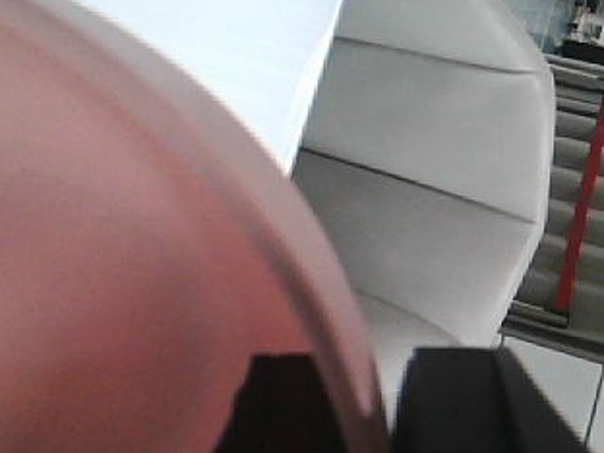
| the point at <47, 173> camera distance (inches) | 6 |
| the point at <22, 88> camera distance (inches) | 5 |
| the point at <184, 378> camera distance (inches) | 6 |
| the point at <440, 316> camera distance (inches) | 38 |
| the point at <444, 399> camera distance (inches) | 4 |
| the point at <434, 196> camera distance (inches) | 39 |
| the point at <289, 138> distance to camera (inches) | 28 |
